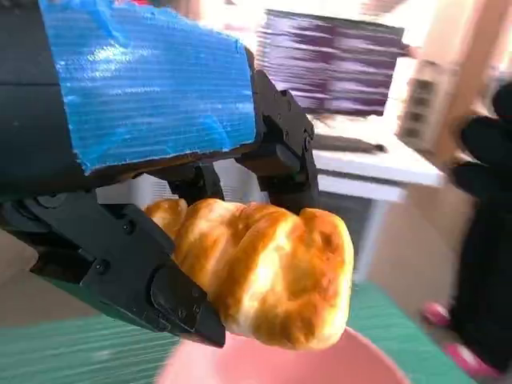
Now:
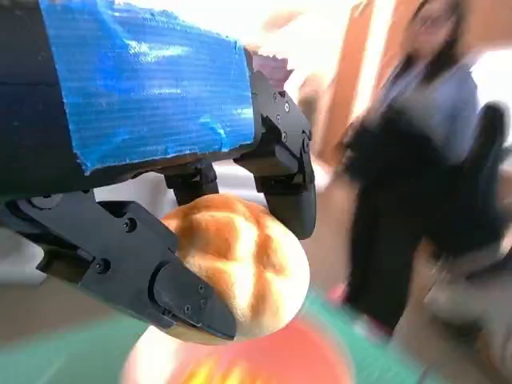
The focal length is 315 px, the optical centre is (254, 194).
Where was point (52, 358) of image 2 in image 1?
[114, 333]
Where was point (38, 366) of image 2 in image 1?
[101, 338]
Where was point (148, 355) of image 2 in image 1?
[186, 363]
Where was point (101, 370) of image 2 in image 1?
[153, 358]
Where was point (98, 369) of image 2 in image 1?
[151, 355]
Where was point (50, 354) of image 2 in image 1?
[112, 329]
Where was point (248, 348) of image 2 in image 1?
[310, 373]
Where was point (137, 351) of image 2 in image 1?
[172, 358]
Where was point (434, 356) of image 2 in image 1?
out of view
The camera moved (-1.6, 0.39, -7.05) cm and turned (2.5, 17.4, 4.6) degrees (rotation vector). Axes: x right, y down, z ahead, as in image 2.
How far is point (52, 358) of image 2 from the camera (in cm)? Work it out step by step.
Same point in image 1: (114, 333)
Lens distortion: small
Without the rotation = (114, 333) rotated by (-2.5, -17.4, -4.6) degrees = (-12, 400)
Parallax in x = -12 - 52 = -64 px
Pixels from centre = -12 - 254 = -266 px
Depth = (focal length · move right - pixels from centre · move ahead) / parallax = (315 · (-1.6) - (-266) · (-7.05)) / (-64) = (-504 - 1875.3) / (-64) = -2379.3 / (-64) = 37.2 cm
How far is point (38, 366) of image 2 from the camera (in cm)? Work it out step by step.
Same point in image 1: (101, 338)
Lens distortion: small
Without the rotation = (101, 338) rotated by (-2.5, -17.4, -4.6) degrees = (-32, 411)
Parallax in x = -32 - 38 = -70 px
Pixels from centre = -32 - 254 = -286 px
Depth = (focal length · move right - pixels from centre · move ahead) / parallax = (315 · (-1.6) - (-286) · (-7.05)) / (-70) = (-504 - 2016.3) / (-70) = -2520.3 / (-70) = 36.0 cm
